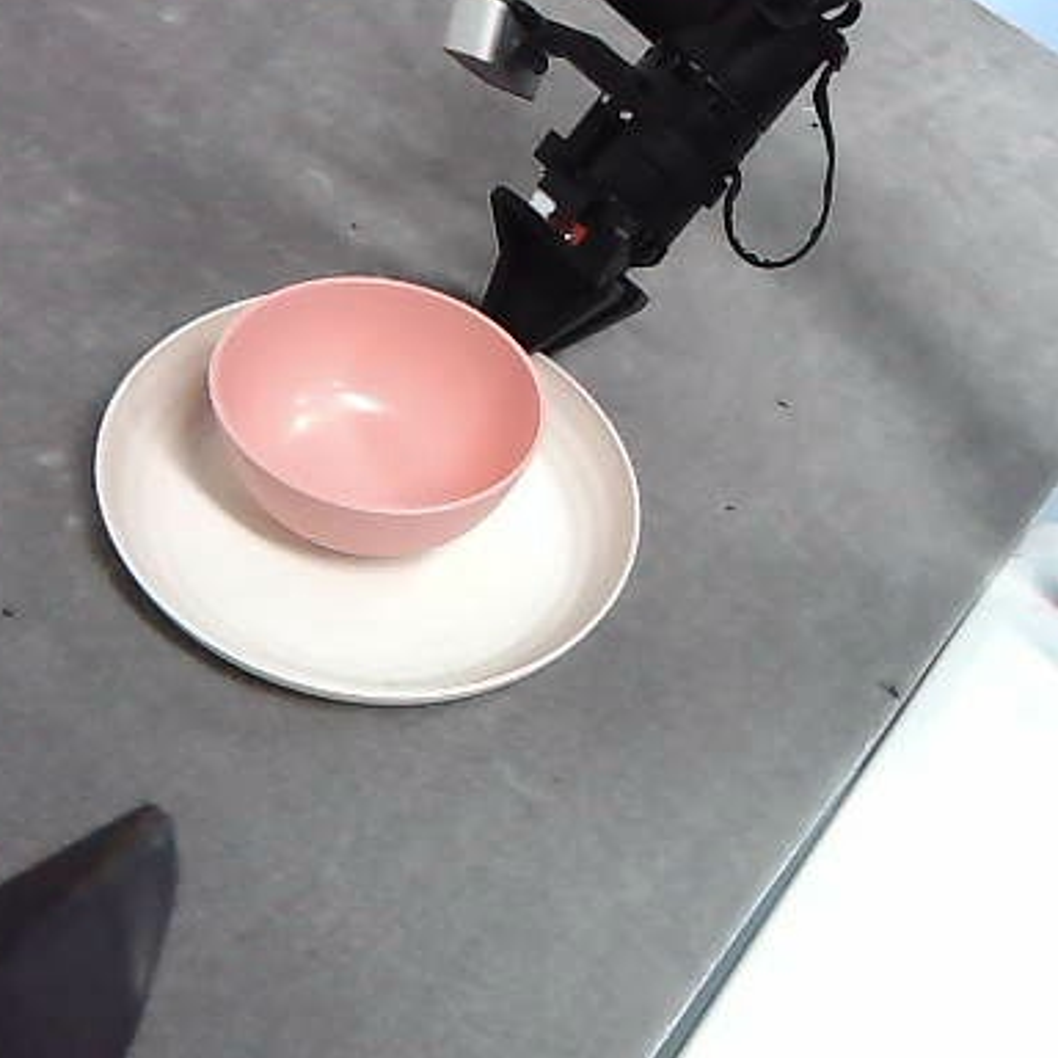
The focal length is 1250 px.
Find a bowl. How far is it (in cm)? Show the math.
Position in the image: (378, 409)
Opposite edges: (237, 466), (521, 353)
Span in the image = √((521 - 237)² + (466 - 353)²) = 306 px
Actual span ≈ 12.0 cm
Distance from the camera = focal length × actual span / span in the image = 1250 × 12.0 / 306 = 49.0 cm
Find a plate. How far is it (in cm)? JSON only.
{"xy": [458, 621], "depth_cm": 46.2}
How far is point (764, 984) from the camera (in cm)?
41.6
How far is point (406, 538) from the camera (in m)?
0.450
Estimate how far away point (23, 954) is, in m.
0.096
